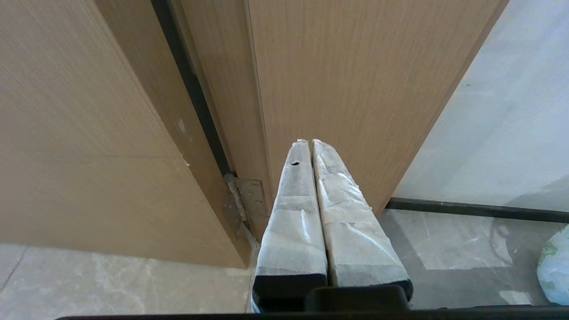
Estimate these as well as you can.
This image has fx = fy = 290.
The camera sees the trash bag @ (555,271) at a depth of 64.1 centimetres.
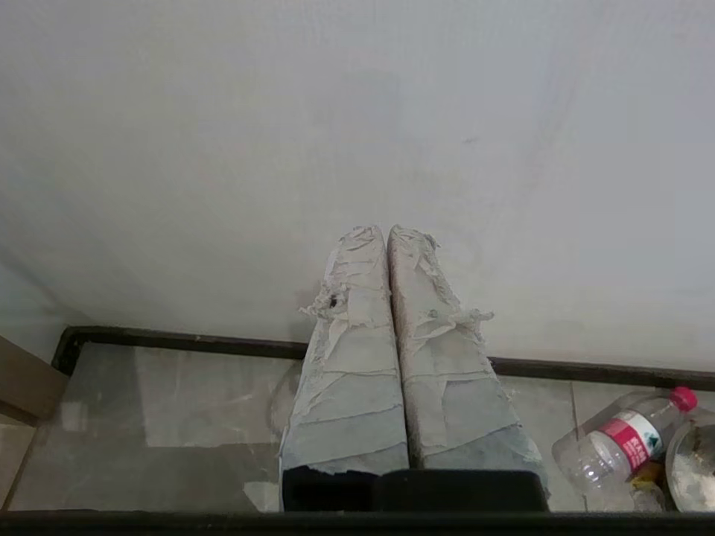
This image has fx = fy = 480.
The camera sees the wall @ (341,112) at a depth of 35.5 centimetres.
